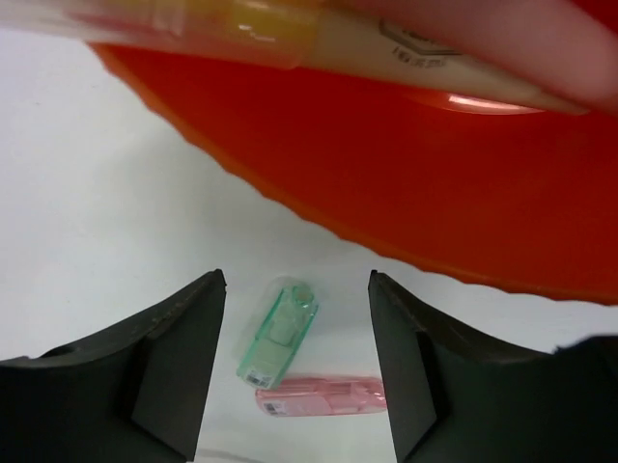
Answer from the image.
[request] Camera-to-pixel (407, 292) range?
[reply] 0.116 metres.
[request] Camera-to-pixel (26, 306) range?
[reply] 0.258 metres.
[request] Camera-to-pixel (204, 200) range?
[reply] 0.174 metres.
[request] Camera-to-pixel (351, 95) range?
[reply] 0.131 metres.
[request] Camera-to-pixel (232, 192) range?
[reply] 0.168 metres.
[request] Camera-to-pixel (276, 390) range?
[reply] 0.231 metres.
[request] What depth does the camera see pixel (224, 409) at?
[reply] 0.273 metres.
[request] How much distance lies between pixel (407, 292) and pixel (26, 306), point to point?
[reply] 0.269 metres.
